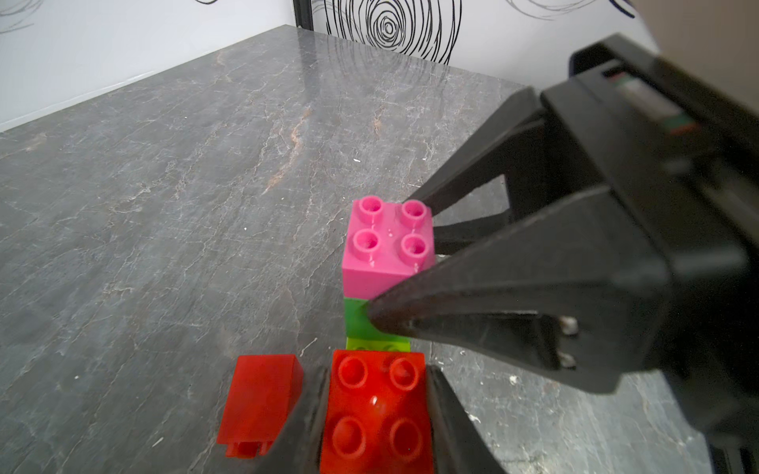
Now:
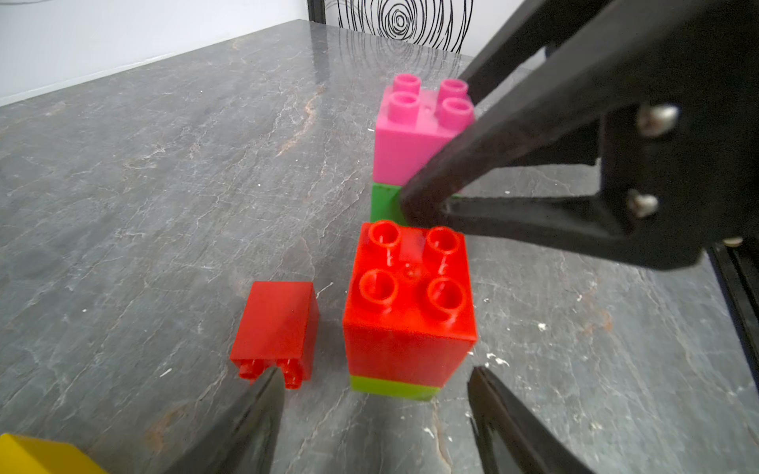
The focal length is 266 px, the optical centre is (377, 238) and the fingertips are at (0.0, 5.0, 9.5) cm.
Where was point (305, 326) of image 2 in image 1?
[288, 405]
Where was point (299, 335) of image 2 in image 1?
[281, 415]
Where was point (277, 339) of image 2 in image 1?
[261, 422]
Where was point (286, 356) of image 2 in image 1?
[269, 438]
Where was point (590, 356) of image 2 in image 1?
[555, 410]
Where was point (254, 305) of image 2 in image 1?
[239, 384]
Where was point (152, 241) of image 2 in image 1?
[141, 296]
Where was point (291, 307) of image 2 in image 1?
[274, 384]
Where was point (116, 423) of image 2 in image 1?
out of view
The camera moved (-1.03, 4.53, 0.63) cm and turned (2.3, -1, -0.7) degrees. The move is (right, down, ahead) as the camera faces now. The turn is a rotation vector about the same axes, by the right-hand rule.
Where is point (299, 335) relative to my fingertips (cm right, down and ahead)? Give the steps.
Same point in image 1: (281, 415)
Lens distortion: small
Corrected for the turn = (281, 415) rotated by (-2.3, 1, 0.7) degrees = (281, 428)
Parallax in y = 428 − 335 = 93 px
Pixels from centre = 428 − 238 = 190 px
Depth = (focal length × move down − pixels from centre × move ahead) ÷ parallax = (266 × 4.53 − 190 × 0.63) ÷ 93 = (1204.98 − 119.7) ÷ 93 = 1085.28 ÷ 93 = 11.7 cm
Right of the camera ≈ -3.4 cm
Down from the camera ≈ 4.0 cm
From the fingertips = (right, down, depth) − fingertips = (-3.4, 4.0, 11.7) − (0.0, 5.0, 9.5) = (-3.4, -1.0, 2.2) cm
Is that point where the fingertips would close? no
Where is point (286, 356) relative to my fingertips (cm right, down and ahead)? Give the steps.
Same point in image 1: (269, 438)
Lens distortion: small
Corrected for the turn = (269, 438) rotated by (-2.3, 1, 0.7) degrees = (268, 452)
Parallax in y = 452 − 356 = 96 px
Pixels from centre = 452 − 238 = 214 px
Depth = (focal length × move down − pixels from centre × move ahead) ÷ parallax = (266 × 4.53 − 214 × 0.63) ÷ 96 = (1204.98 − 134.82) ÷ 96 = 1070.16 ÷ 96 = 11.1 cm
Right of the camera ≈ -3.8 cm
Down from the camera ≈ 4.5 cm
From the fingertips = (right, down, depth) − fingertips = (-3.8, 4.5, 11.1) − (0.0, 5.0, 9.5) = (-3.8, -0.5, 1.6) cm
Is that point where the fingertips would close? no
